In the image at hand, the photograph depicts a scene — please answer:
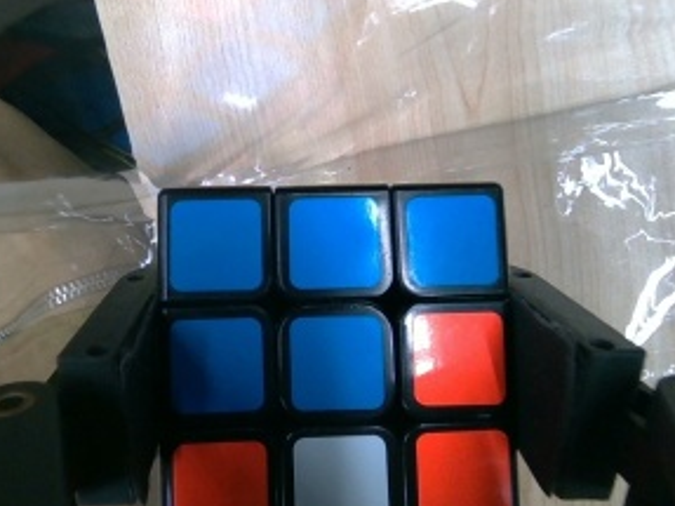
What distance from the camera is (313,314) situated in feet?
0.283

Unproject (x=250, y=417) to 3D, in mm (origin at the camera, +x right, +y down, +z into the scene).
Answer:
(-14, 27, 83)

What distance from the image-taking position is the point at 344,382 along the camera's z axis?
8.5 cm

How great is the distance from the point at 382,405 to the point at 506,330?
25mm

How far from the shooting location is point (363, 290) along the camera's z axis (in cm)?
8.8

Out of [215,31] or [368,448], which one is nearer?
[368,448]

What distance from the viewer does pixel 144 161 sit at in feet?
0.636

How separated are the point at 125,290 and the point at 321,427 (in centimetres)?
4.1

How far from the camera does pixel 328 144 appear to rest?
0.186 metres

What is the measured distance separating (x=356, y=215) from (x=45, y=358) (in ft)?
0.616

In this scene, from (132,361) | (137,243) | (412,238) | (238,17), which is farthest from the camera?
(137,243)

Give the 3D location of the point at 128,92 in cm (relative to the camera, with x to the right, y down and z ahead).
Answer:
(-8.1, -6.2, 18.9)

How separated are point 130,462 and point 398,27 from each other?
0.524ft

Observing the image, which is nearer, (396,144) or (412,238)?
(412,238)

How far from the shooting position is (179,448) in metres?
0.080

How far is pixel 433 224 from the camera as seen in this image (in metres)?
0.091

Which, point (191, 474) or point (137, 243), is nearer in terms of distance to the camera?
point (191, 474)

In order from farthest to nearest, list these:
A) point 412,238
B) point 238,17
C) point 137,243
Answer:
point 137,243 > point 238,17 > point 412,238

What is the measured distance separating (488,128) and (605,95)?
0.119ft

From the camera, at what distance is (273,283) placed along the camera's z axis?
86 mm

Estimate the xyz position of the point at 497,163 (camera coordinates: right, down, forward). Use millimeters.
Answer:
(54, -30, 181)

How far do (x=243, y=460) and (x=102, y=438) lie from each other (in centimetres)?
2.4

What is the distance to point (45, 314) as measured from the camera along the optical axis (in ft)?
0.690
